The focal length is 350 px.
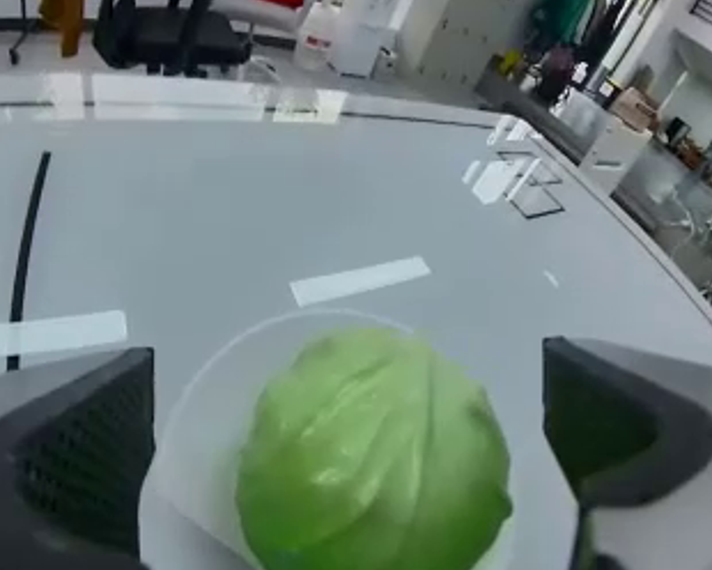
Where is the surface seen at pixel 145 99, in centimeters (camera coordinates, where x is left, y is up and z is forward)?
(18.0, 14.7, 23.5)

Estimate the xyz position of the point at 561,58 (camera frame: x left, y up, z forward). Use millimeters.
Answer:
(-2346, 2362, 2963)

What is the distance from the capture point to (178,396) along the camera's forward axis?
5.56 inches

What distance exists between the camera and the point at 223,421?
0.14m

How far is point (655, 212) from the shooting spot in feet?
8.85

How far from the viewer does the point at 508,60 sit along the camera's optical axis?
10.150ft

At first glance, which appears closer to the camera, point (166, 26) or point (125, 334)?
point (125, 334)

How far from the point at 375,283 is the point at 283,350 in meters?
0.07

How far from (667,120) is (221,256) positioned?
297.62 inches

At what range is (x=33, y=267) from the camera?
136mm

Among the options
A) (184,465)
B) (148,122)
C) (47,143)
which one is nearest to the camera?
(184,465)

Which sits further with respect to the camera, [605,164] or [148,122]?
[605,164]

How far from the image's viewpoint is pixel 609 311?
29.2cm

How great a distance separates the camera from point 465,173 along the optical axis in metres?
0.35

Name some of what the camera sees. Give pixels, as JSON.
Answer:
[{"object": "cabbage", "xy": [377, 467]}]

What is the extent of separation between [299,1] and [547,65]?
10.266ft

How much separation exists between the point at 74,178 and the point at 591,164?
37.62 inches

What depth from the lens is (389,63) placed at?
2361mm
